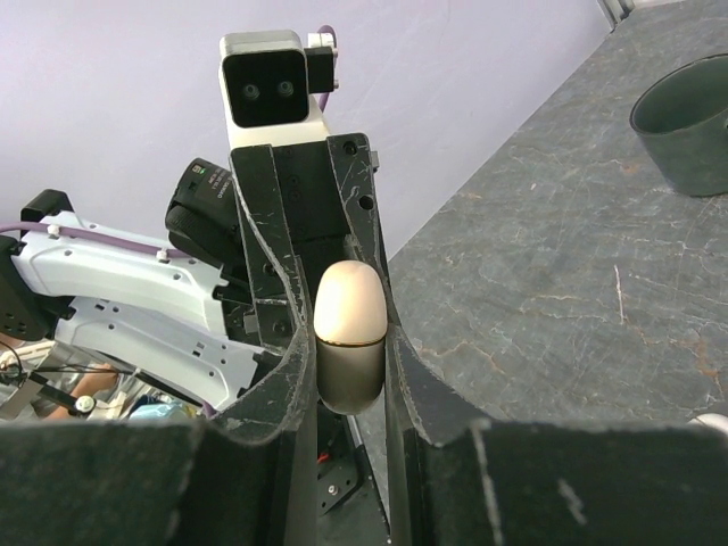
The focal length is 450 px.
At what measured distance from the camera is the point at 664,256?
39.7 centimetres

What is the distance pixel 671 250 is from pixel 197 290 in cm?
41.2

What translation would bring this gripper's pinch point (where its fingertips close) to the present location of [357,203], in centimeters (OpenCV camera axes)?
(0.0, -5.4, 6.1)

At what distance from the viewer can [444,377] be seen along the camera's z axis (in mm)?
502

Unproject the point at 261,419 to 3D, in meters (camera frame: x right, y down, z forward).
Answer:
(-0.017, 0.025, 0.075)

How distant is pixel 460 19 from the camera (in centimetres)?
70.1

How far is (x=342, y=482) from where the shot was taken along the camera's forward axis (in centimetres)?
49.9

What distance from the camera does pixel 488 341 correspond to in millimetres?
486

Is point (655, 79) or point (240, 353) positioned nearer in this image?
point (240, 353)

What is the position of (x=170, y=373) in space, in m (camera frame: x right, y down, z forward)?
(-0.199, 0.104, 0.459)

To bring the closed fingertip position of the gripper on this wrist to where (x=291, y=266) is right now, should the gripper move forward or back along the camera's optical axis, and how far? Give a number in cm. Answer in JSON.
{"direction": "forward", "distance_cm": 4.0}

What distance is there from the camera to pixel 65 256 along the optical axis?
36.1 centimetres

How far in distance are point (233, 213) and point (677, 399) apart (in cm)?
34.4

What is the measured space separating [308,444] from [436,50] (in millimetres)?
762

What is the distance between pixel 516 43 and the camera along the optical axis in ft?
2.414

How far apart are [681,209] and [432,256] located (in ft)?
1.068

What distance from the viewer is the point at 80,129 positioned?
0.647 meters

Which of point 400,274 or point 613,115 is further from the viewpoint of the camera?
point 400,274

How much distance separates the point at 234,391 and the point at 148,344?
0.331 ft

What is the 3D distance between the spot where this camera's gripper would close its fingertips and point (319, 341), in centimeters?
2.4

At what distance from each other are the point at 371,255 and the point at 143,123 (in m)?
0.614

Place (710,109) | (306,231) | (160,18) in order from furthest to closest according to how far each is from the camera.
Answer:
1. (160,18)
2. (710,109)
3. (306,231)

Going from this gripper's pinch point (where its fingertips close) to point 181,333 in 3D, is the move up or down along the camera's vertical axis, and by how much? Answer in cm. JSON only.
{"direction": "down", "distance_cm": 4.2}

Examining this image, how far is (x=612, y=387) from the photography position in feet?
1.181

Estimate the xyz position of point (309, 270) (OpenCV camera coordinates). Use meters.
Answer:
(-0.027, -0.002, 0.234)

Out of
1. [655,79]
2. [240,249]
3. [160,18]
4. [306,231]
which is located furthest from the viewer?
[160,18]

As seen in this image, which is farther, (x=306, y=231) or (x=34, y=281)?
(x=34, y=281)
